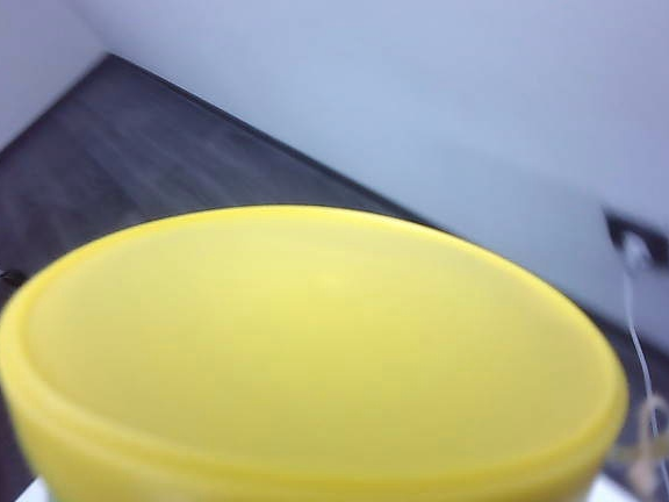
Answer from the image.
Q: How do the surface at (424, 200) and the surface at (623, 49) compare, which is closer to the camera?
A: The surface at (623, 49) is nearer.
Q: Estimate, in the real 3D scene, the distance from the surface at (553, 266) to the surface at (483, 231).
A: 0.166 m or so.
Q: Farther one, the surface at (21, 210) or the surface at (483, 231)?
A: the surface at (21, 210)
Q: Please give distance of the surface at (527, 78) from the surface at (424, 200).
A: I'd say 0.571 m.
